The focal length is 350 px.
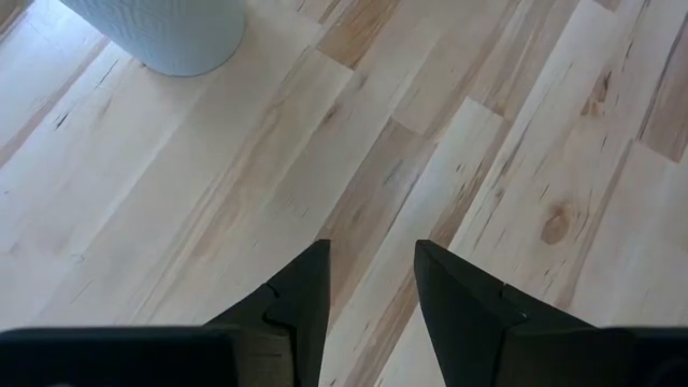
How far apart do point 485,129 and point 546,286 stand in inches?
5.05

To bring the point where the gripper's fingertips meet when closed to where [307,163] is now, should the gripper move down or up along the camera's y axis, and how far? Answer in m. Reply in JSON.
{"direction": "up", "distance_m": 0.044}

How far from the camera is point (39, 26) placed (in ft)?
0.899

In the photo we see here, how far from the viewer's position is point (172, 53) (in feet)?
0.781

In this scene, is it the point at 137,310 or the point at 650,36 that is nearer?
the point at 137,310

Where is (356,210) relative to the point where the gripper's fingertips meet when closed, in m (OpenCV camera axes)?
(-0.003, -0.009, 0.151)

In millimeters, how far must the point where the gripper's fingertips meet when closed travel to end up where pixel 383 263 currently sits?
149

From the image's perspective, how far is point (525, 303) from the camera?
66 mm

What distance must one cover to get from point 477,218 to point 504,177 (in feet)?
0.131

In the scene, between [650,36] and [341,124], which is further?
[650,36]

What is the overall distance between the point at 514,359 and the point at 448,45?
0.286 metres

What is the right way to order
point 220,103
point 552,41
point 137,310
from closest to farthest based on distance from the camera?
point 137,310
point 220,103
point 552,41

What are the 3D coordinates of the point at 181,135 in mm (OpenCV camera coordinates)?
(-126, -46, 265)

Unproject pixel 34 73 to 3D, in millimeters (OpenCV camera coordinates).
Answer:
(-241, -95, 267)

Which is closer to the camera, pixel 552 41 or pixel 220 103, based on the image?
pixel 220 103

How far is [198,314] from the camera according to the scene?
9.52 inches

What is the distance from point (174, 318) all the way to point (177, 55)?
0.184m

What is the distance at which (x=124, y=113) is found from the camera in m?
0.265

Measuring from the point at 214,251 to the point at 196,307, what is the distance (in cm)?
4.1

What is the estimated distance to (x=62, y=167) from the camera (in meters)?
0.255

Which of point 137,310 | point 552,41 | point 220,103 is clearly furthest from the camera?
point 552,41

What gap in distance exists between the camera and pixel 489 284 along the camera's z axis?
0.243ft

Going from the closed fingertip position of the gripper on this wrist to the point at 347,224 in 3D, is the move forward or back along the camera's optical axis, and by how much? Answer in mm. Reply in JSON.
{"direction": "forward", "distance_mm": 149}

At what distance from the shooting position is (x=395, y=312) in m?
0.249

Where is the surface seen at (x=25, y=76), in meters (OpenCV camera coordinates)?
(-0.248, -0.092, 0.266)

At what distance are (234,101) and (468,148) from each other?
187 mm

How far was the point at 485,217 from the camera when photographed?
26.5 cm
